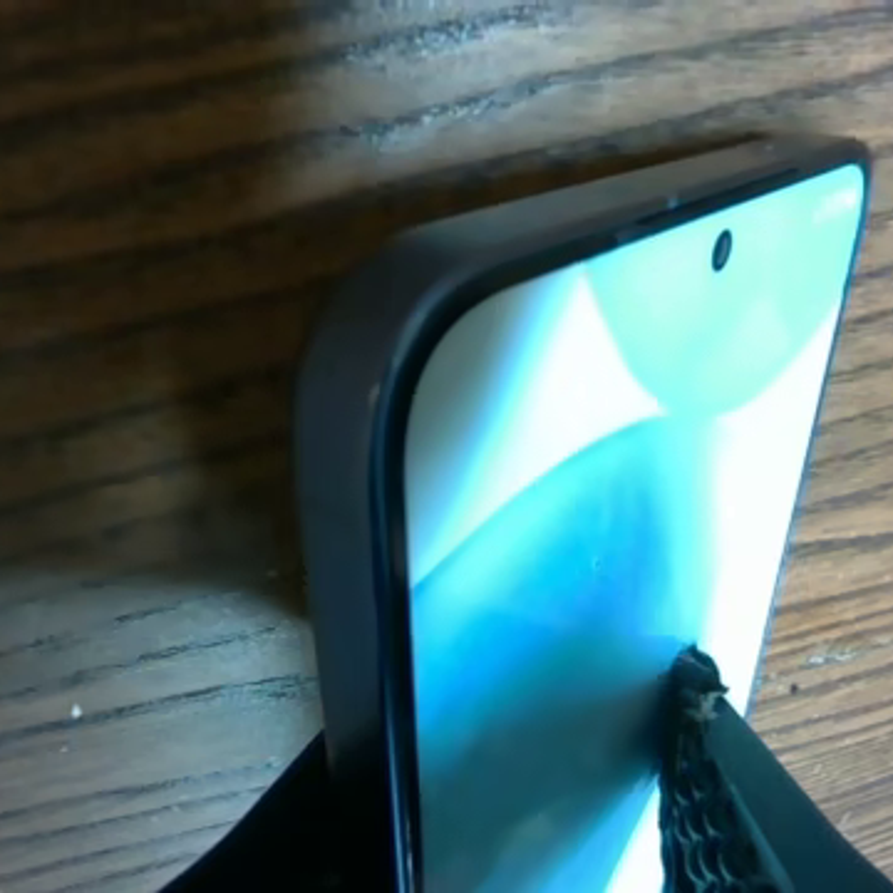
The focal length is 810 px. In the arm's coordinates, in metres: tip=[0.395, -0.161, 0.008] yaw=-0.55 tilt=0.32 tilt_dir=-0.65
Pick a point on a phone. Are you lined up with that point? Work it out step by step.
Phone: at (566, 368)
Going straight down, the gripper lands at: (492, 732)
Offset right in the image ≈ 0.005 m
Offset up in the image ≈ 0.048 m
Image right, in the arm's axes = (cos(yaw), sin(yaw)) = (cos(-0.55), sin(-0.55)) = (0.853, -0.523)
Image up, in the arm's axes = (-sin(yaw), cos(yaw)) = (0.523, 0.853)
Move = offset right × image right + offset up × image up = 0.005 × (0.853, -0.523) + 0.048 × (0.523, 0.853) = (0.029, 0.038) m
Target = tip + move = (0.395, -0.161) + (0.029, 0.038) = (0.424, -0.123) m
Distance to move = √(0.029² + 0.038²) = 0.048 m
Lined up (within 0.02 m)? 0.048 ≥ 0.02, so no
